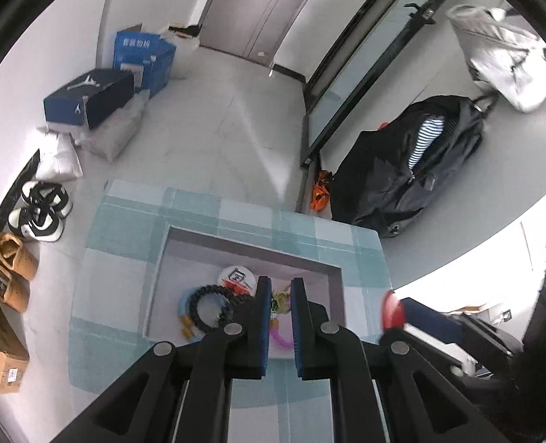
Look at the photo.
Pixel (198,72) has a depth from the camera of 1308 mm.
In this photo, of pixel (283,203) and pixel (264,292), the one closer to the camera is pixel (264,292).
Looking through the camera, pixel (376,73) is about 666 mm away.
The distance of pixel (349,75) from pixel (198,72) is about 1036 mm.
From the lens, pixel (349,75) is about 959 mm away.
In terms of distance to the camera, between pixel (224,163) and pixel (167,321) the larger belongs to pixel (224,163).
